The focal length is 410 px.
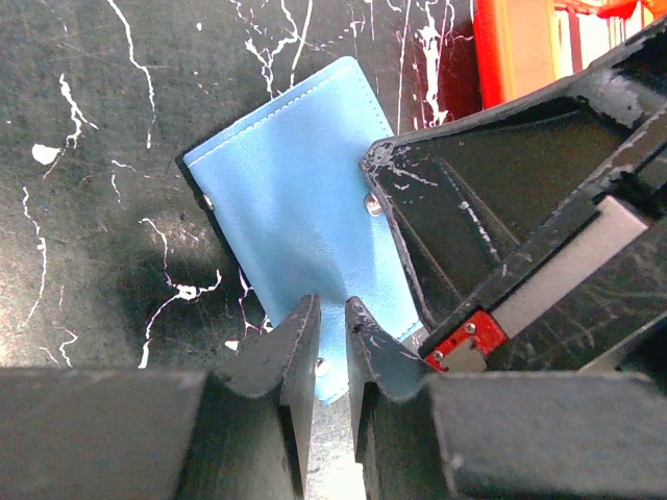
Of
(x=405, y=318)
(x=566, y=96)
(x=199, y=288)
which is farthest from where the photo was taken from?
(x=405, y=318)

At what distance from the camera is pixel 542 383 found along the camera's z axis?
3.3 cm

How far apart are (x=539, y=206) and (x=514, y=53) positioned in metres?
0.109

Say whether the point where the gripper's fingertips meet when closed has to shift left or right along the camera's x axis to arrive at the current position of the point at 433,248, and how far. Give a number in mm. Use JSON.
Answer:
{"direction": "right", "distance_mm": 30}

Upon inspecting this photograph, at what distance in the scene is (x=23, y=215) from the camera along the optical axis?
0.113m

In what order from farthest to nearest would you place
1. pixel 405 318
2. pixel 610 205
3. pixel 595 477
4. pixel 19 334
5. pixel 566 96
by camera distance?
pixel 405 318
pixel 19 334
pixel 566 96
pixel 610 205
pixel 595 477

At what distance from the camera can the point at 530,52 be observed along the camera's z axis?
0.541ft

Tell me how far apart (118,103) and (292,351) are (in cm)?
9.4

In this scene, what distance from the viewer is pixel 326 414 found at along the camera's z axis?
17.0 centimetres

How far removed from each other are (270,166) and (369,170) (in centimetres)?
3.5

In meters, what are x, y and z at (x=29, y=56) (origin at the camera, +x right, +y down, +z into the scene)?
(-0.085, -0.055, 0.112)

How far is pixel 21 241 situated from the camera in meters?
0.113

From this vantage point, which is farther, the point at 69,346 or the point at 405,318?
the point at 405,318

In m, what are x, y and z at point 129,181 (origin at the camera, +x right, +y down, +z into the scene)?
(-0.064, -0.023, 0.127)

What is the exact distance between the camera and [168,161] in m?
0.132

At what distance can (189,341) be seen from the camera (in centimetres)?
13.9

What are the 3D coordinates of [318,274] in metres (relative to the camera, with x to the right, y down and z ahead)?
(-0.006, 0.007, 0.148)

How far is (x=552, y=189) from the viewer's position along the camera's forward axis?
0.088 metres

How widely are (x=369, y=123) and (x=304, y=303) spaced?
71 mm

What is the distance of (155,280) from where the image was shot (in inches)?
5.22

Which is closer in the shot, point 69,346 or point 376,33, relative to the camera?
point 69,346

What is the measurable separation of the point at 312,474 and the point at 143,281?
0.105 m

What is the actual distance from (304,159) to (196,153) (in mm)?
36

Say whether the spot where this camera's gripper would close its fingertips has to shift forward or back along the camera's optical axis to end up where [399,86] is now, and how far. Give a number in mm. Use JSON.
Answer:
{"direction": "forward", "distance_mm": 30}

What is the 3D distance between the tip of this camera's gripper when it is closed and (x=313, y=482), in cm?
7.9

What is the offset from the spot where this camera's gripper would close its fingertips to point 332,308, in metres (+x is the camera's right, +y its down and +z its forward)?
(0.001, 0.001, 0.003)

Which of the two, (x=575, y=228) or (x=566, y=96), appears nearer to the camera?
(x=575, y=228)
